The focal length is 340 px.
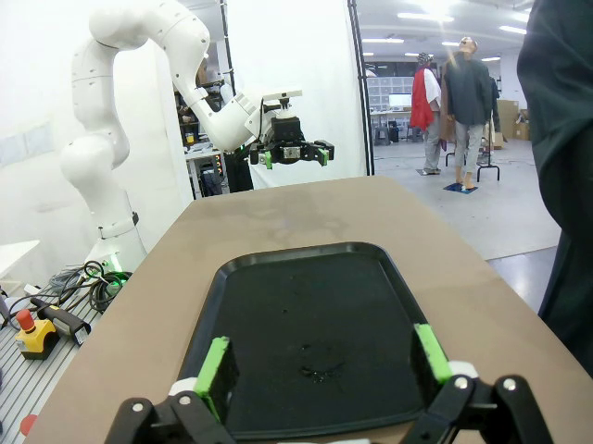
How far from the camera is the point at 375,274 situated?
1.524ft

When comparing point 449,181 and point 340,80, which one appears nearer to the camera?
point 340,80

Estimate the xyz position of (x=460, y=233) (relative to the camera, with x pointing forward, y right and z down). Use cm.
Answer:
(253.3, 137.6, 0.8)

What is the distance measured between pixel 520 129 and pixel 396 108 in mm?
3138

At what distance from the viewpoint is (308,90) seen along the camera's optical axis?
2.179 meters

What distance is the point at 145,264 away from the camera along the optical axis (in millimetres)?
581

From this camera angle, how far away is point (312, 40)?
205.9 centimetres

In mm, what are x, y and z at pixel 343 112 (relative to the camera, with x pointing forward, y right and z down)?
(2265, 337, -872)

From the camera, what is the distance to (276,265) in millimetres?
523

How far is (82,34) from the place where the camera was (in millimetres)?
1400

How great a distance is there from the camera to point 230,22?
76.45 inches

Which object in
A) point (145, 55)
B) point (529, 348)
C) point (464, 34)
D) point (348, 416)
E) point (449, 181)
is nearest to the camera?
point (348, 416)

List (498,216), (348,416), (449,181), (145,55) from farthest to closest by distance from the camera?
(449,181), (498,216), (145,55), (348,416)

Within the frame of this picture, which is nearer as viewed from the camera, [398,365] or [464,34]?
[398,365]

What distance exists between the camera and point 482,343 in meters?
0.305

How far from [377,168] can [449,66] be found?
2034 millimetres

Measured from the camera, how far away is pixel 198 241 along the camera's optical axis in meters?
0.650

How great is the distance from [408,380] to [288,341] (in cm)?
13.9

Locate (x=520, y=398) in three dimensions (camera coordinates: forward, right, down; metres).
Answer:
(0.079, 0.071, 0.053)

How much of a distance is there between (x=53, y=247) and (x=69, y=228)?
0.784 ft

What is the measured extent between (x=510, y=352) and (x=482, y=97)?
3.542 metres

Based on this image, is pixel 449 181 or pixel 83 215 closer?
pixel 83 215

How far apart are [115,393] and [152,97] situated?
164.0cm
